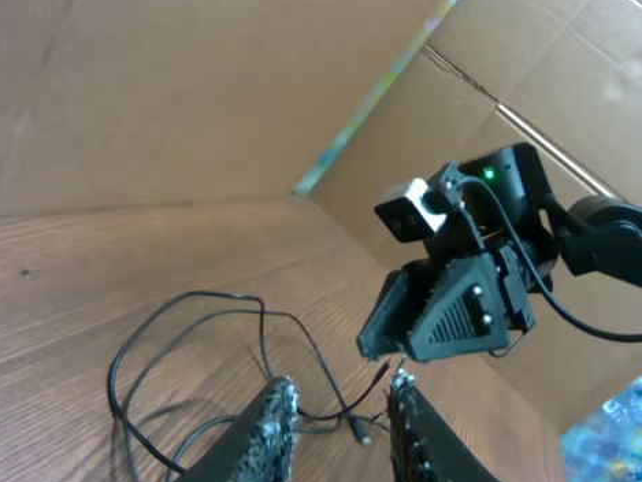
what depth is pixel column 412, row 45 at
Measure in centimeters. Roughly is fine.
Looks like 94 centimetres.
How much further from the lens than pixel column 21, row 28 is pixel column 441, row 163 (centimeters)? Roughly is fine.
Just about 61 centimetres.
Please determine whether pixel column 114, row 254 is closer to the camera than pixel column 503, row 363.
yes
Looking at this photo, what's the depth of pixel column 230, row 149 (centimeters)? Roughly is fine.
Looks like 72 centimetres.
camera to pixel column 311, row 156 distance pls
Measure in centimeters. Roughly is fine.
Close to 99 centimetres.
How far are pixel column 21, row 28 and pixel column 412, row 45 from each other (centimeters)? Roughly is fine.
Roughly 76 centimetres.
